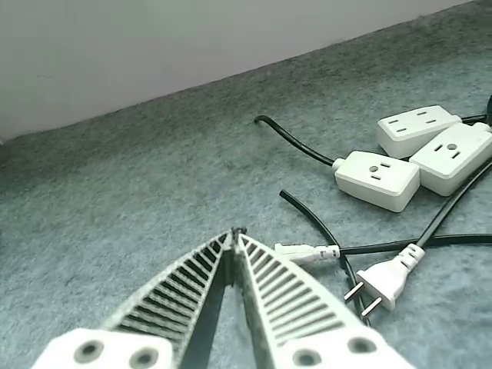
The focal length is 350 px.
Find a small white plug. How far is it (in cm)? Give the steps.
Location: (300, 254)
Opposite edges: (306, 263), (307, 245)
Apparent size = √((307 − 306)² + (263 − 245)²) = 18 px
Actual size ≈ 1.1 cm
Depth = focal length × actual size / apparent size = 350 × 1.1 / 18 = 21.4 cm
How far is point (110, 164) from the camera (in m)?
0.396
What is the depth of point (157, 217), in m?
0.302
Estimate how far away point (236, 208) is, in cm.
27.8
